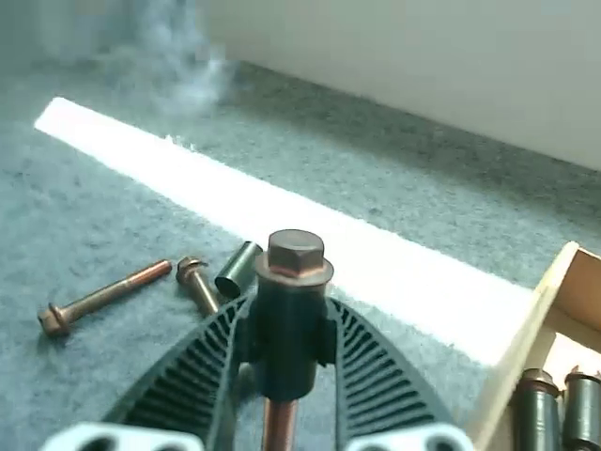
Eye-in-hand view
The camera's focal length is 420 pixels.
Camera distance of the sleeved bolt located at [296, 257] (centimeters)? It's about 10.6 centimeters away.
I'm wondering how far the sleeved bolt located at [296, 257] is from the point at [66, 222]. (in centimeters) About 25.1 centimeters, straight-line.
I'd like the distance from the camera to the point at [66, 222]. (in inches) The depth is 11.6 inches.
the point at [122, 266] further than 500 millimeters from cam no
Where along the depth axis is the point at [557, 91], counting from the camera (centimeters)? Approximately 38.4 centimeters.
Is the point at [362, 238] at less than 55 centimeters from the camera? yes
